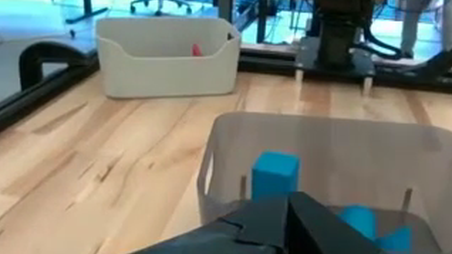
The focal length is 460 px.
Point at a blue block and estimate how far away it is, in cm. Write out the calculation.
Pixel: (275, 170)
Edge pixels: (252, 175), (297, 175)
Apparent size = 297 - 252 = 45 px
Physical size ≈ 3.3 cm
Distance = focal length · physical size / apparent size = 460 · 3.3 / 45 = 33.7 cm
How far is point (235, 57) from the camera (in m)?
0.624
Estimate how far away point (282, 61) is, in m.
0.745
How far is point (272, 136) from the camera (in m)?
0.396
